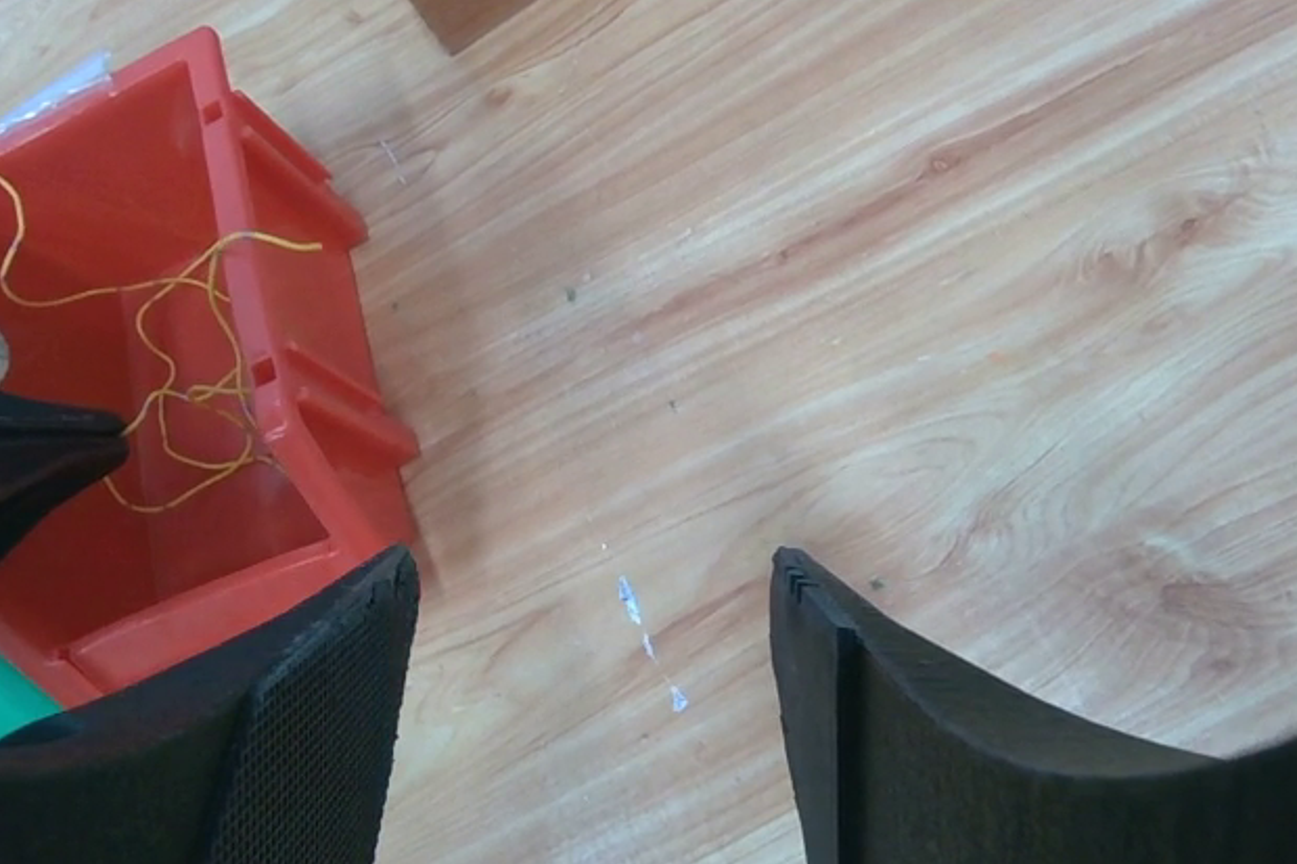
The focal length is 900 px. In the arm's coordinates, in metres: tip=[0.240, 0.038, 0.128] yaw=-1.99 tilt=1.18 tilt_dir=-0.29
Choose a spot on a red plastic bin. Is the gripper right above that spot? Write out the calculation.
Red plastic bin: at (155, 168)
Where the gripper would land: (736, 638)
Offset right in the image ≈ -0.184 m
Offset up in the image ≈ 0.158 m
Image right, in the arm's axes = (cos(yaw), sin(yaw)) = (cos(-1.99), sin(-1.99)) = (-0.407, -0.913)
Image up, in the arm's axes = (-sin(yaw), cos(yaw)) = (0.913, -0.407)
Move = offset right × image right + offset up × image up = -0.184 × (-0.407, -0.913) + 0.158 × (0.913, -0.407) = (0.219, 0.104) m
Target = tip + move = (0.240, 0.038) + (0.219, 0.104) = (0.459, 0.142) m
Length of the move = √(0.219² + 0.104²) = 0.242 m
Lined up (within 0.02 m)? 0.242 ≥ 0.02, so no
